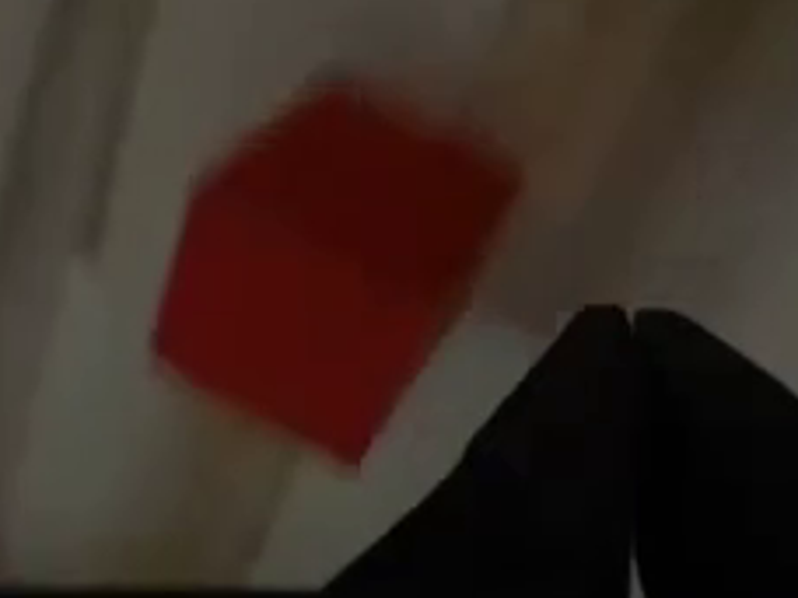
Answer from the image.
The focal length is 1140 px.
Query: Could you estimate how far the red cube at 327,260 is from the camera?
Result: 124 millimetres.
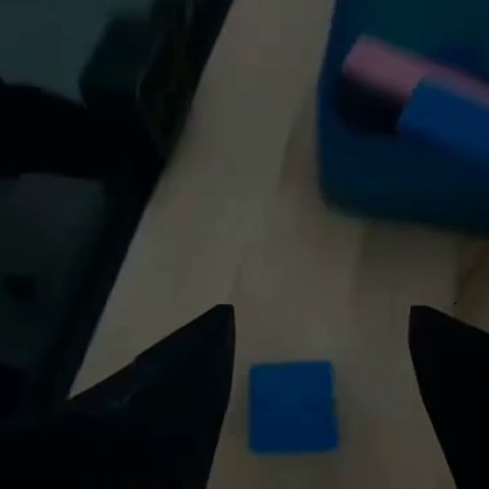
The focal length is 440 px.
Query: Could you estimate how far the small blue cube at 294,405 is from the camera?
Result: 150 millimetres.
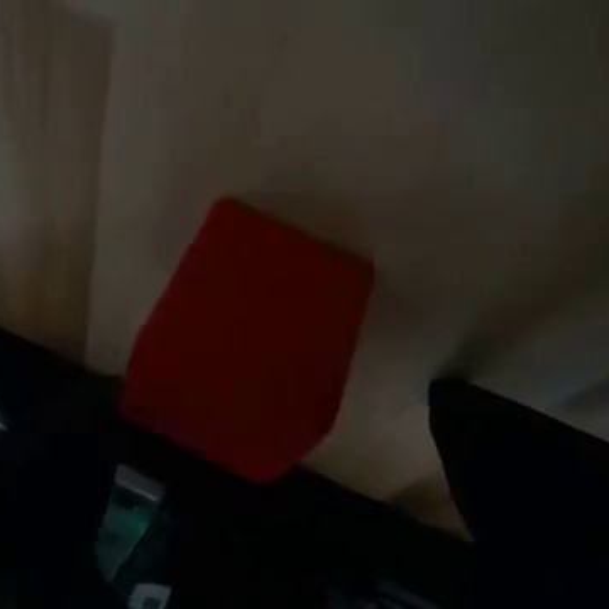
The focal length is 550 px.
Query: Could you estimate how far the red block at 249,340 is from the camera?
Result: 79 millimetres.
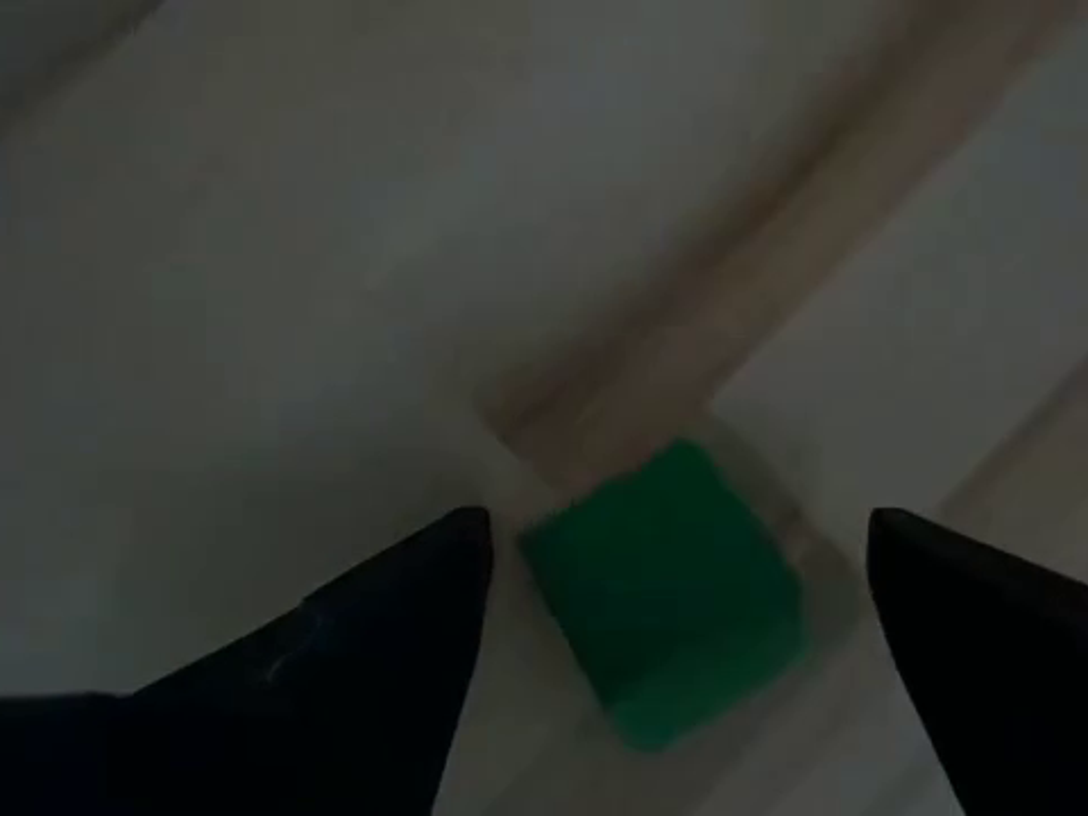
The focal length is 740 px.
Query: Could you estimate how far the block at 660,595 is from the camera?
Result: 105 millimetres.
